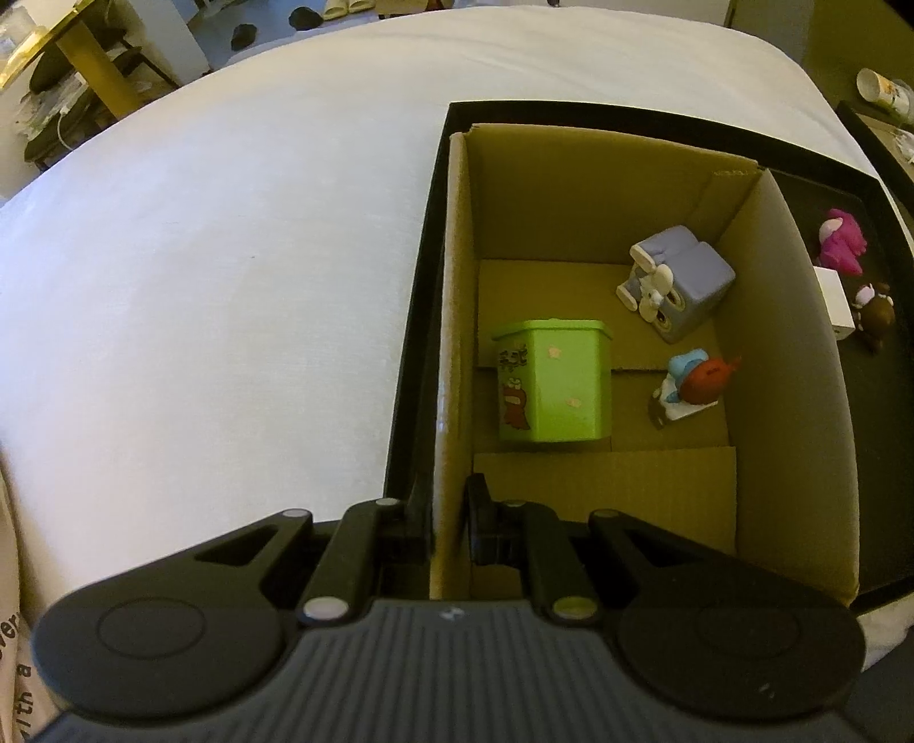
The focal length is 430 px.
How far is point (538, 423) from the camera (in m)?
0.164
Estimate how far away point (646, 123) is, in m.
0.255
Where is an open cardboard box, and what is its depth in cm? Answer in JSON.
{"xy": [794, 366], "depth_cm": 14.0}
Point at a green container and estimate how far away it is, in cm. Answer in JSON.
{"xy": [551, 383], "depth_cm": 16.4}
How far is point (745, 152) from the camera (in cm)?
24.9
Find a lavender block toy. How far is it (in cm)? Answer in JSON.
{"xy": [679, 280], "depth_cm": 17.7}
